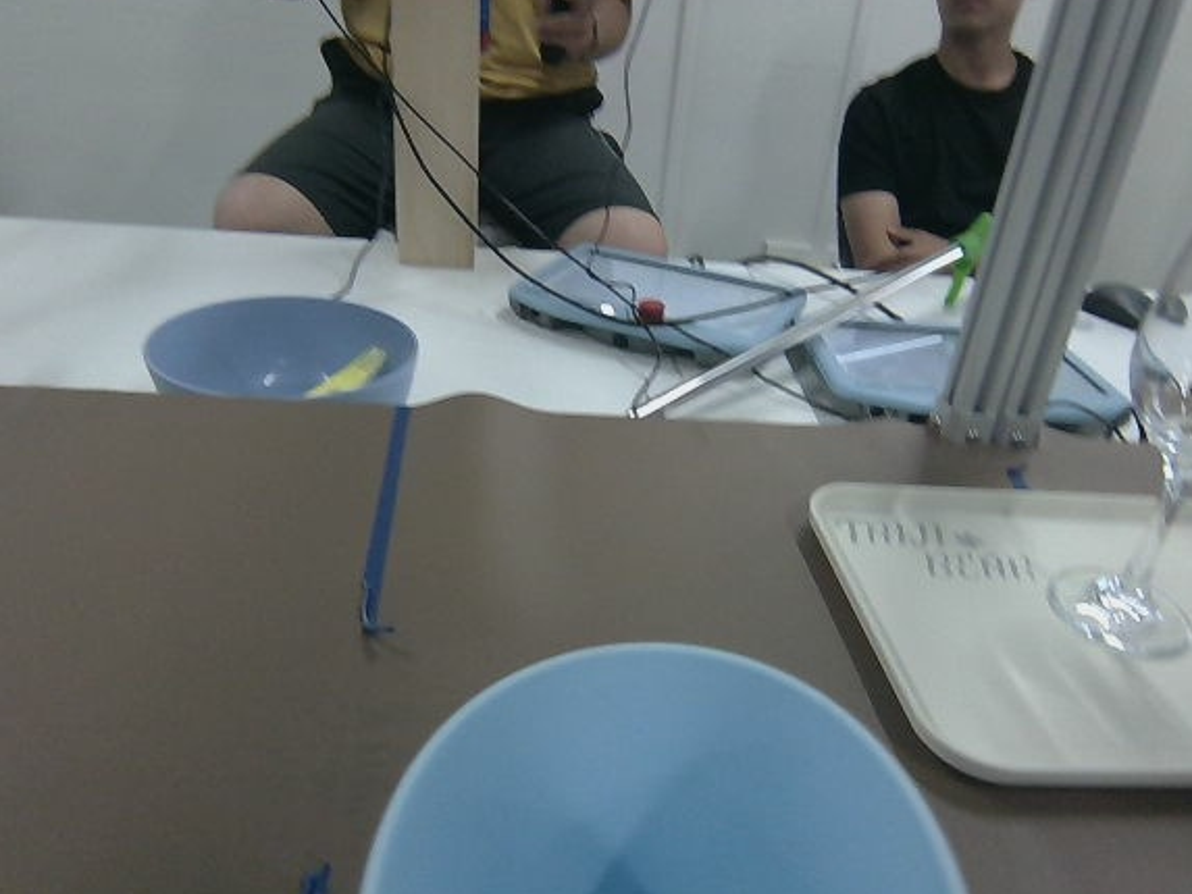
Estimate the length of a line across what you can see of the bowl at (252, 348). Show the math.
True span ≈ 19.5 cm
Edges: (146, 342), (417, 354)
Apparent span = √((417 - 146)² + (354 - 342)²) = 271 px
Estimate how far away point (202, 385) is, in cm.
73.8
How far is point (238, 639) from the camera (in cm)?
43.1
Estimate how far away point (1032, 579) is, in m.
0.526
